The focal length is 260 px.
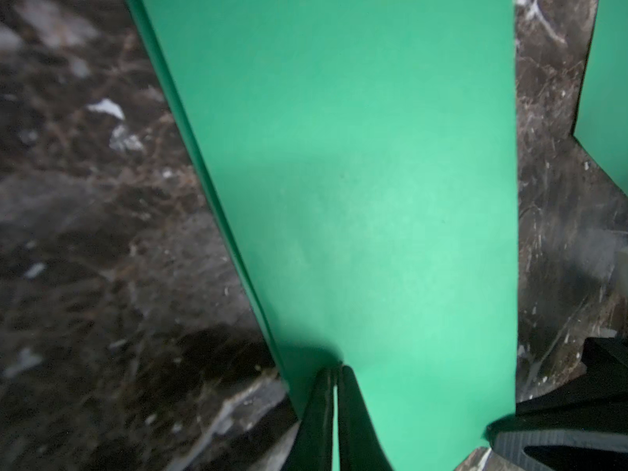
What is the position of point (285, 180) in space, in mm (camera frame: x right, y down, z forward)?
(-8, -14, 74)

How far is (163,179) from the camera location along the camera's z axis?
2.61 inches

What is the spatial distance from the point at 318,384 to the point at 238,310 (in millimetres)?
33

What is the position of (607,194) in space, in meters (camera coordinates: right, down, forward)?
(0.253, -0.033, 0.210)

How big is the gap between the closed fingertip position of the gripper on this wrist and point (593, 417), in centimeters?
12.7

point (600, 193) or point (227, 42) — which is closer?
point (227, 42)

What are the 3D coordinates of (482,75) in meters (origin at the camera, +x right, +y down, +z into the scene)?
(0.071, -0.063, 0.104)

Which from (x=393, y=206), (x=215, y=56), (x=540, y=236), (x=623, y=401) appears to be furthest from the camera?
(x=540, y=236)

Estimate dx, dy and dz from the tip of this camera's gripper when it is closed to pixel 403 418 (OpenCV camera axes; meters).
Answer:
(0.032, 0.024, 0.015)

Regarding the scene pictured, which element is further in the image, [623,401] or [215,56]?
[623,401]

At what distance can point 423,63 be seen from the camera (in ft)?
0.283

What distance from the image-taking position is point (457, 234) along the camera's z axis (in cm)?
10.8

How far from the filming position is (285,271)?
0.078 metres

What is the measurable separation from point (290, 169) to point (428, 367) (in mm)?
98

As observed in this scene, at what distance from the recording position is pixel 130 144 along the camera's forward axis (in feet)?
0.206

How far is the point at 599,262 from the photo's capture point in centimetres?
22.2

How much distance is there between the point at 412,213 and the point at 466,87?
53 mm

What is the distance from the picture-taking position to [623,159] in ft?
0.705

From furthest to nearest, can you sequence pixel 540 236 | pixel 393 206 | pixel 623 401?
pixel 540 236
pixel 623 401
pixel 393 206

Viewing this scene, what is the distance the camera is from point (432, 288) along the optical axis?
0.104 metres

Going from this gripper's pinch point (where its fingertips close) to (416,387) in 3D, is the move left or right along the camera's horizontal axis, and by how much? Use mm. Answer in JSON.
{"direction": "right", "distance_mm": 38}

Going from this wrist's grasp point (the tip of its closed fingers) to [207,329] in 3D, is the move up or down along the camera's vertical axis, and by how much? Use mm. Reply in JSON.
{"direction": "up", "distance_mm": 24}

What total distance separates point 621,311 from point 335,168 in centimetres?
41.0

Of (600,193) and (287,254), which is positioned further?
(600,193)

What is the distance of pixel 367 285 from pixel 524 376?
176 mm

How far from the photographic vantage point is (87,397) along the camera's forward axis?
66mm

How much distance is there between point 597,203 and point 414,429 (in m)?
0.233
